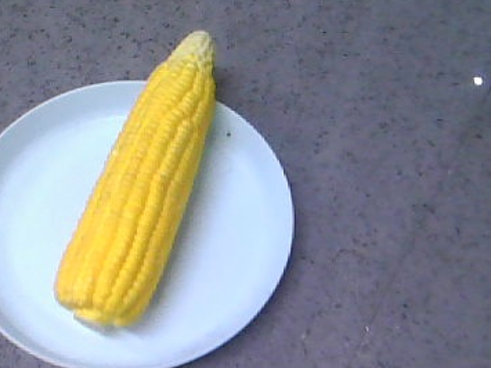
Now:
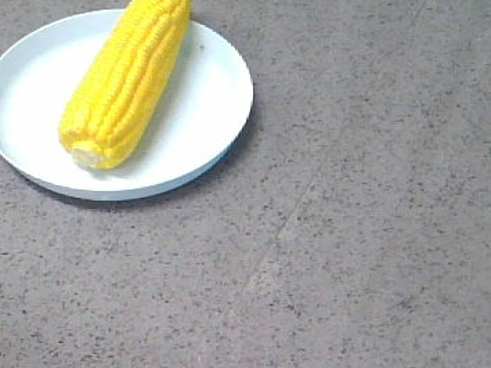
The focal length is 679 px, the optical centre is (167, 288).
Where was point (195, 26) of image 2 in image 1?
[220, 109]
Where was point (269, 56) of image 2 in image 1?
[311, 139]
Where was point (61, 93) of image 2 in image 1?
[57, 200]
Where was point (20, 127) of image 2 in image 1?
[9, 255]
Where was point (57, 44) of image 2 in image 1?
[49, 127]
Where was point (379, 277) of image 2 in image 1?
out of view
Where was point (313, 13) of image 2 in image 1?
[365, 67]
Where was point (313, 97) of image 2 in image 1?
[365, 204]
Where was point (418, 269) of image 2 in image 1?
out of view
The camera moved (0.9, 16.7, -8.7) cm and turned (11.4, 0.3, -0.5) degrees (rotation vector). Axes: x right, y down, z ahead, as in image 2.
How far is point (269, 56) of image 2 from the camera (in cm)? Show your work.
Match in image 1: (311, 139)
Lens distortion: small
With the camera's turn undone = (311, 139) rotated by (-11.4, -0.3, 0.5) degrees = (305, 278)
Parallax in y = 278 - 56 = 222 px
Pixels from centre = 278 - 288 = -10 px
Depth = (focal length * move down - pixels from centre * move ahead) / parallax = (679 * 16.7 - (-10) * (-8.7)) / 222 = (11339.3 - 87) / 222 = 11252.3 / 222 = 50.7 cm
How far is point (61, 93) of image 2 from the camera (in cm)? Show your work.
Match in image 1: (57, 200)
Lens distortion: small
With the camera's turn undone = (57, 200) rotated by (-11.4, -0.3, 0.5) degrees = (54, 335)
Parallax in y = 335 - 93 = 242 px
Pixels from centre = 335 - 288 = 47 px
Depth = (focal length * move down - pixels from centre * move ahead) / parallax = (679 * 16.7 - 47 * (-8.7)) / 242 = (11339.3 - (-408.9)) / 242 = 11748.2 / 242 = 48.5 cm
